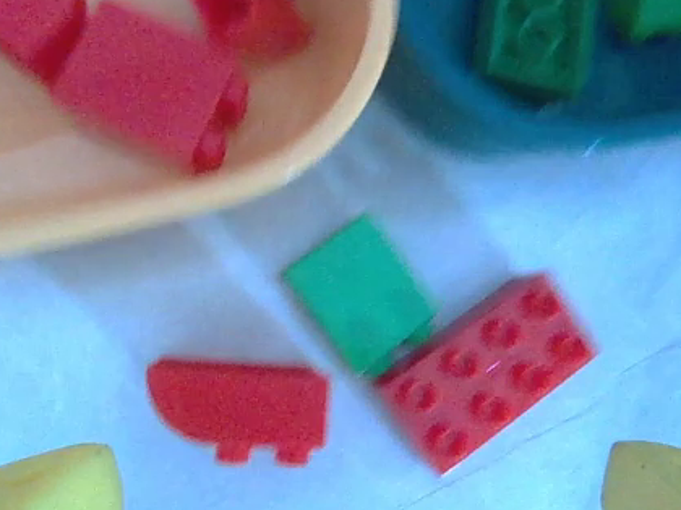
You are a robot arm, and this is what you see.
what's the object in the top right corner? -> a teal tub
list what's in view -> red and green toy bricks, two tubs, gripper fingertips, pale cloth
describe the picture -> A gripper's yellowish fingertips are over a pale surface with loose red and green toy bricks, near a peach tub holding red bricks and a teal tub holding green ones.
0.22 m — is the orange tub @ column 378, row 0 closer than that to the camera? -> Yep.
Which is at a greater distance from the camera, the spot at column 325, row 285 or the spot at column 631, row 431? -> The spot at column 631, row 431 is further.
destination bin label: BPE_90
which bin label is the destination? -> BPE_90
